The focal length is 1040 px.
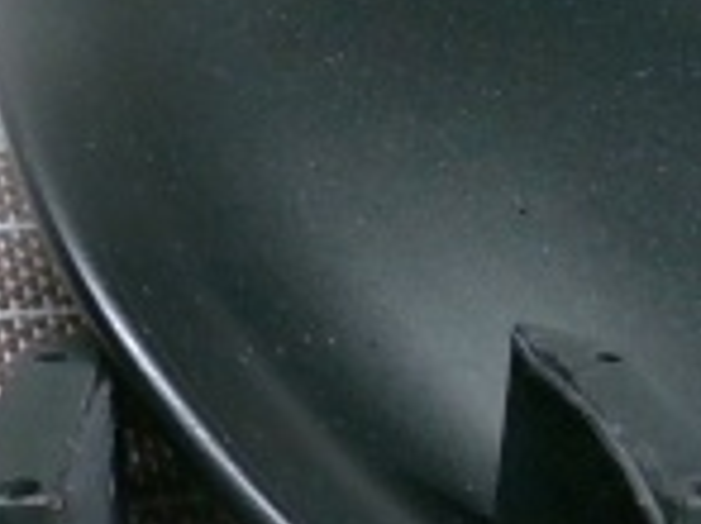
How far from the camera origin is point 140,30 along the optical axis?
11.7 centimetres

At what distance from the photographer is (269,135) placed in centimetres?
12.5

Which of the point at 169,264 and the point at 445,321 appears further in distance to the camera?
the point at 445,321

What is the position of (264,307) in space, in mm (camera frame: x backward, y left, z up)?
(-105, 9, -5)

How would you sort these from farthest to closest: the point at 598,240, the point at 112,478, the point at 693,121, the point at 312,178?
the point at 693,121
the point at 598,240
the point at 312,178
the point at 112,478

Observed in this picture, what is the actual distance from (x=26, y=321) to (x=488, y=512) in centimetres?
5.5

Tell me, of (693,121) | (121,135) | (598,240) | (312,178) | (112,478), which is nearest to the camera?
(112,478)

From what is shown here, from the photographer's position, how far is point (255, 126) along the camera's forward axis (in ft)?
0.408

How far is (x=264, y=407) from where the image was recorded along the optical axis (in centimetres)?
9.6

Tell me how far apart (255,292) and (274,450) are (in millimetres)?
19

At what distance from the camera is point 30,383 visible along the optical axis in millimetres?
80

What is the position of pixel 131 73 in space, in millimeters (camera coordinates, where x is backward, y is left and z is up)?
(-111, 24, 20)

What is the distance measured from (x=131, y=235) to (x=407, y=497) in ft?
0.120

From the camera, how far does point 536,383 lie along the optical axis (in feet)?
0.291

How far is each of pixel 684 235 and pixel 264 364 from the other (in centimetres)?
8.3

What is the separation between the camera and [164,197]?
10.4cm

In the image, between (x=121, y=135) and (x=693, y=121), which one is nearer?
(x=121, y=135)

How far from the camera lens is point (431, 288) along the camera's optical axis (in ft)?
0.404

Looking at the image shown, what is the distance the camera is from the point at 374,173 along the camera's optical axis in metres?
0.132

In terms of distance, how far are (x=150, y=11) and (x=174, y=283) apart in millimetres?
41

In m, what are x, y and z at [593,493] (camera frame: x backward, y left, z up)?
(-0.078, -0.018, -0.017)

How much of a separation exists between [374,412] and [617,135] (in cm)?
8.1

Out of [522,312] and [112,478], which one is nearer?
[112,478]
